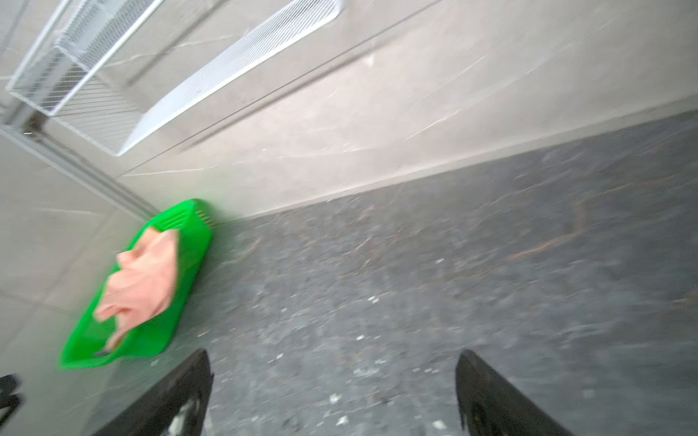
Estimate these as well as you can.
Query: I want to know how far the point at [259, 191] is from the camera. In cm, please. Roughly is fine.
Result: 59 cm
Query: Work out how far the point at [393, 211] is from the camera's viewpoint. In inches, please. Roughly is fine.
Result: 17 in
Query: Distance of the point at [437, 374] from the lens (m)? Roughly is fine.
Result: 0.28 m
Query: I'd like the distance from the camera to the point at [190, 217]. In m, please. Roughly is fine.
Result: 0.59 m
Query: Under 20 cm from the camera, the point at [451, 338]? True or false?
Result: false
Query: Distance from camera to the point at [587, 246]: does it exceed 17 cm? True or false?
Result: true
